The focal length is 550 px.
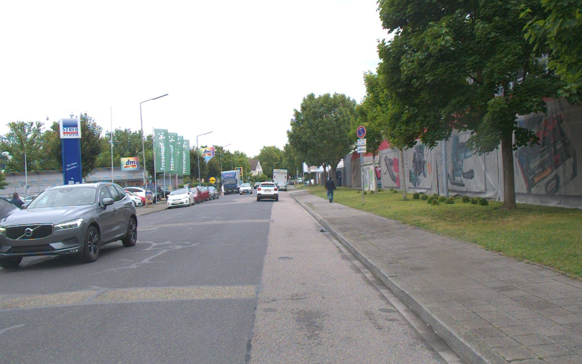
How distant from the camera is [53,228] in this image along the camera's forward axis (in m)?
11.0

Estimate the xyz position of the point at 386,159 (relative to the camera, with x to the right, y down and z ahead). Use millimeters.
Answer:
(7799, -1757, 44704)

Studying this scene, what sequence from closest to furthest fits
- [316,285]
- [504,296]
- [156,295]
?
[504,296]
[156,295]
[316,285]

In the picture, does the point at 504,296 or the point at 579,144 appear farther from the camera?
the point at 579,144

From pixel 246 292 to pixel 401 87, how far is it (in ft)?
35.7

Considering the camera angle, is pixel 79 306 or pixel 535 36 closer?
pixel 79 306

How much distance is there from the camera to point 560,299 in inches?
238

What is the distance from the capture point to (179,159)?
58.8 metres

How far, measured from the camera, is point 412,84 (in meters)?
16.3

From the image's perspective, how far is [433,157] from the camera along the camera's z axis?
31.3 m

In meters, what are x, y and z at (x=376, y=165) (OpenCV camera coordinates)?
(8.07, -1.50, 51.38)

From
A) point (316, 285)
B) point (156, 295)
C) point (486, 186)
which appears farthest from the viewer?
point (486, 186)

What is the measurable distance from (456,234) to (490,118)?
3424 millimetres

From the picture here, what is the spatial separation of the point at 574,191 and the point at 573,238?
26.4 ft

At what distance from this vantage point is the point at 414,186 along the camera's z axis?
36120 mm

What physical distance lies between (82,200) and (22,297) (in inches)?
199

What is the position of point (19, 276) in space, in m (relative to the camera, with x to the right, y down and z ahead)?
(-4.90, 1.64, 9.89)

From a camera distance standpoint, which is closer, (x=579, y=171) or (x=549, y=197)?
(x=579, y=171)

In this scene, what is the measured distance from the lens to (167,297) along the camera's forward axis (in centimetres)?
742

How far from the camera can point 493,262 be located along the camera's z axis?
27.8ft

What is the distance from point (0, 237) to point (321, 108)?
49.8m

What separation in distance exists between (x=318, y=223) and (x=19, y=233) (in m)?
11.8

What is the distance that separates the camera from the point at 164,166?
2050 inches
